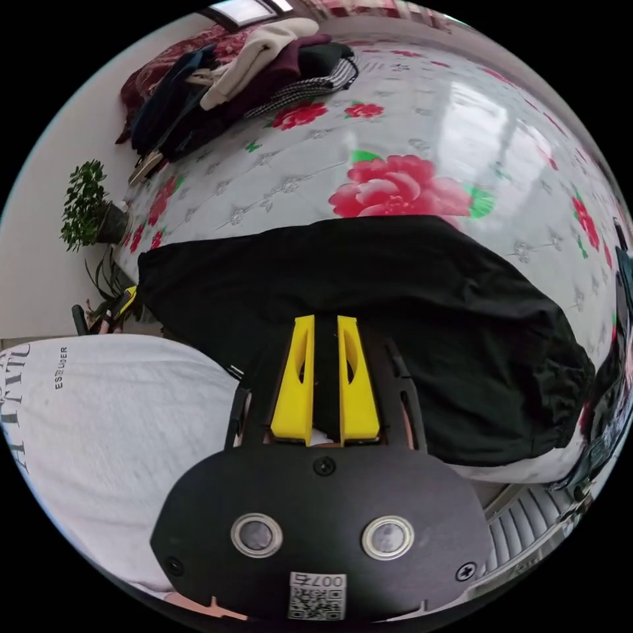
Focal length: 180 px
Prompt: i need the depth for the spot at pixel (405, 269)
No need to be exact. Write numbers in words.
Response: one hundred seventy-eight millimetres

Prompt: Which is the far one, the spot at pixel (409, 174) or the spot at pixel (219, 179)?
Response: the spot at pixel (219, 179)

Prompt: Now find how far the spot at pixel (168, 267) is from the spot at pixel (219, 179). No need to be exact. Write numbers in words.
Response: two hundred seventeen millimetres

